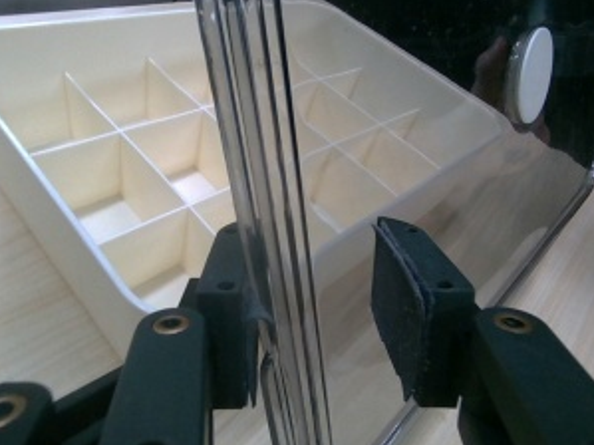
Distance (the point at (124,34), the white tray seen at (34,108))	7 cm.
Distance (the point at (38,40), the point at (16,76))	2 cm.
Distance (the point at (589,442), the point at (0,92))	28 cm.
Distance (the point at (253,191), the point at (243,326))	2 cm.
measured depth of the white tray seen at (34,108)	25 cm.
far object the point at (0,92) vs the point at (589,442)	The point at (0,92).
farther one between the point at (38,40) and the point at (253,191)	The point at (38,40).
